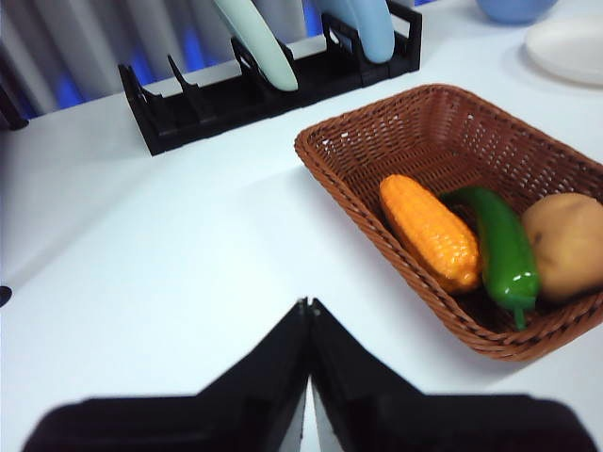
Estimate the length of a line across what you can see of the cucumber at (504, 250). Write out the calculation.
True size: about 3.2 cm
Edge pixels: (481, 262), (527, 240)
Size in the image = sqrt((527 - 481)^2 + (262 - 240)^2) = 51 px
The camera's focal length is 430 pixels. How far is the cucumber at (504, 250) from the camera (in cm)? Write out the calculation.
Depth = focal length * true size / size in the image = 430 * 3.2 / 51 = 27.0 cm
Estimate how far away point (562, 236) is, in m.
0.275
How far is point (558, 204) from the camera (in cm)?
29.5
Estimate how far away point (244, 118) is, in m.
0.575
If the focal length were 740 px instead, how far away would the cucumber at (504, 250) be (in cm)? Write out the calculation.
Depth = focal length * true size / size in the image = 740 * 3.2 / 51 = 46.4 cm
